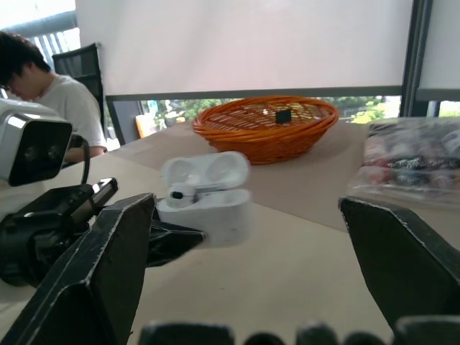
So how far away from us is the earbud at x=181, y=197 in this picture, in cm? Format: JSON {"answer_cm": 16.9}
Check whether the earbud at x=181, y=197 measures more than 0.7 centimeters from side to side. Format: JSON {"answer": true}
